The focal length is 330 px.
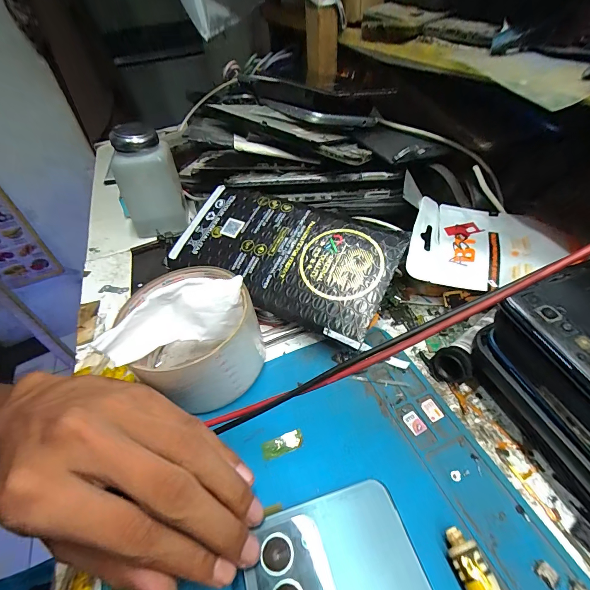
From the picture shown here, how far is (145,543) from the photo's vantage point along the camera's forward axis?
0.394 feet

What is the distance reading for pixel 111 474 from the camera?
12.5 cm

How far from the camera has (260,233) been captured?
0.817 feet

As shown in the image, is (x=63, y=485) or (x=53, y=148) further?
(x=53, y=148)

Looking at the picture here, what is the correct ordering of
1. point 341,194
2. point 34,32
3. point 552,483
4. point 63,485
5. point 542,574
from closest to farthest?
1. point 63,485
2. point 542,574
3. point 552,483
4. point 341,194
5. point 34,32

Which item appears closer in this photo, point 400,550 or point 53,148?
point 400,550

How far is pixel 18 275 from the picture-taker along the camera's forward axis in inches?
50.39

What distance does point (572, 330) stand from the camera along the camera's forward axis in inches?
5.78

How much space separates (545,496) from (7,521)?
0.231 m

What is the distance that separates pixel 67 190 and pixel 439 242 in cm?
133.5

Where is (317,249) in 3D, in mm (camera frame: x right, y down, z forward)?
(16, -32, 231)

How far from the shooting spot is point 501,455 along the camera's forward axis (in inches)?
7.04

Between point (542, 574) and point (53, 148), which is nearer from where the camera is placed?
point (542, 574)

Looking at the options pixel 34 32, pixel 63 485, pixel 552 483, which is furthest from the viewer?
pixel 34 32

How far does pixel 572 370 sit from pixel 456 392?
0.247ft

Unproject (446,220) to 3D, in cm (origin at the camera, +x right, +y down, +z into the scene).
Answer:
(11.4, -5.6, 24.6)

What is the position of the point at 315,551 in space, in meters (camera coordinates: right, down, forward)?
(0.009, 0.116, 0.147)

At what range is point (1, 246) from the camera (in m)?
1.209

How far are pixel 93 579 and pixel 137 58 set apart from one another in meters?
2.364

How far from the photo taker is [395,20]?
0.872 ft

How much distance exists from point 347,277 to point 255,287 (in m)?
0.066

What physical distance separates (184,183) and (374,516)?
0.381 meters

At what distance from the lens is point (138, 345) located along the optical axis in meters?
0.196
